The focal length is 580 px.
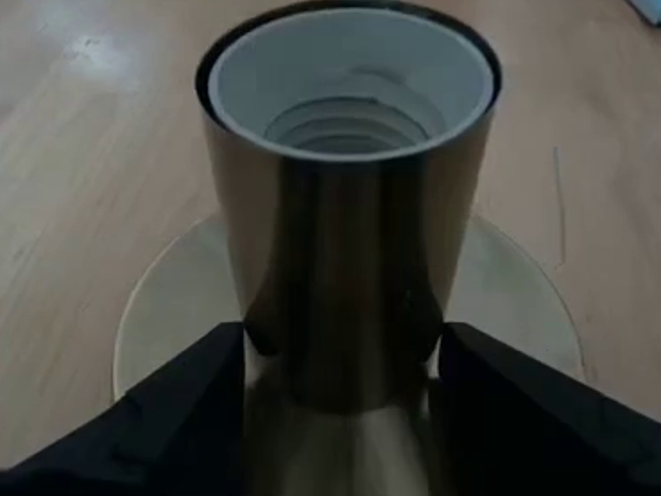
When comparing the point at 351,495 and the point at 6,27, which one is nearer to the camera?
the point at 351,495

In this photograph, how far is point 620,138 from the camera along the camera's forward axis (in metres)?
0.195

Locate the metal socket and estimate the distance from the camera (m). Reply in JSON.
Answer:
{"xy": [350, 190], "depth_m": 0.074}

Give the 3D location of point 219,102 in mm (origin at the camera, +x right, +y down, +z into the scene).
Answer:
(-16, -20, 80)

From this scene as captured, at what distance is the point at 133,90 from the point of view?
22.6cm

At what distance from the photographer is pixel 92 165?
19.3cm

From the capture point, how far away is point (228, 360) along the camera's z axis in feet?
0.279

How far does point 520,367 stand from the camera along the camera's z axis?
0.086 metres

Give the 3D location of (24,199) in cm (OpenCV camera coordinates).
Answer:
(-10.0, -1.6, 18.2)

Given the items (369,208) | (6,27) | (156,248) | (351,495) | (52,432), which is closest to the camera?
(369,208)

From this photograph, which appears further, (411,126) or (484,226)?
(484,226)

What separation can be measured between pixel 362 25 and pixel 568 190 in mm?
113

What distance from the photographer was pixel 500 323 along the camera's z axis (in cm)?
15.0

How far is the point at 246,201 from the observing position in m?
0.082

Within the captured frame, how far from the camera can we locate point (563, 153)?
0.625 ft

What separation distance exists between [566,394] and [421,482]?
0.042 meters

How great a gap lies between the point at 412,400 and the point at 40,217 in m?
0.129

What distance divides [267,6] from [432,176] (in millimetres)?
228
